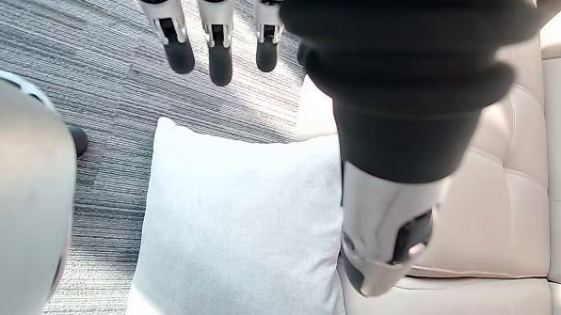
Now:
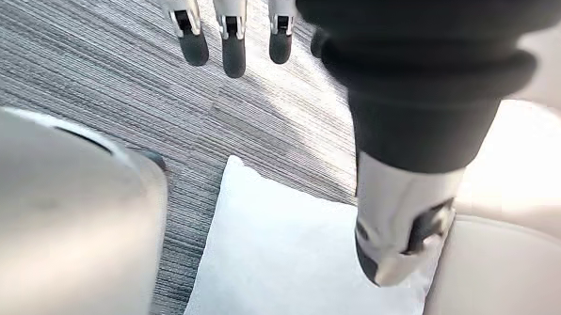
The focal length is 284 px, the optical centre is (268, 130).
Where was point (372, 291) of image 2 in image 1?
[298, 214]
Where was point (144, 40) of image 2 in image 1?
[34, 3]
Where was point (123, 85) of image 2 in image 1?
[19, 56]
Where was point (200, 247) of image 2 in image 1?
[143, 210]
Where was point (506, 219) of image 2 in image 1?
hidden
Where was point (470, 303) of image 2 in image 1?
hidden
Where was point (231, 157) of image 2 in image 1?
[160, 119]
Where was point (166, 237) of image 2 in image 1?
[103, 207]
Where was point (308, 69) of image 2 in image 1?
hidden
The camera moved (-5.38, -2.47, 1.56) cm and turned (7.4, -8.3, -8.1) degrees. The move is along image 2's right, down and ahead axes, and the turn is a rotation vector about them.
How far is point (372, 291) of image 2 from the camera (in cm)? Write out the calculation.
Same point in image 1: (298, 214)
Lens distortion: small
Corrected for the turn = (298, 214) rotated by (-7.4, 8.3, 8.1) degrees = (327, 265)
Parallax in x = 327 − 372 = -45 px
Pixels from centre = 327 − 268 = 59 px
Depth = (focal length × move right − pixels from centre × move ahead) ÷ parallax = (284 × (-5.38) − 59 × 1.56) ÷ (-45) = (-1527.92 − 92.04) ÷ (-45) = -1619.96 ÷ (-45) = 36.0 cm
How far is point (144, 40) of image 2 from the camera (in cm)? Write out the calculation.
Same point in image 1: (34, 3)
Lens distortion: small
Corrected for the turn = (34, 3) rotated by (-7.4, 8.3, 8.1) degrees = (120, 30)
Parallax in x = 120 − 144 = -24 px
Pixels from centre = 120 − 268 = -148 px
Depth = (focal length × move right − pixels from centre × move ahead) ÷ parallax = (284 × (-5.38) − (-148) × 1.56) ÷ (-24) = (-1527.92 − (-230.88)) ÷ (-24) = -1297.04 ÷ (-24) = 54.0 cm
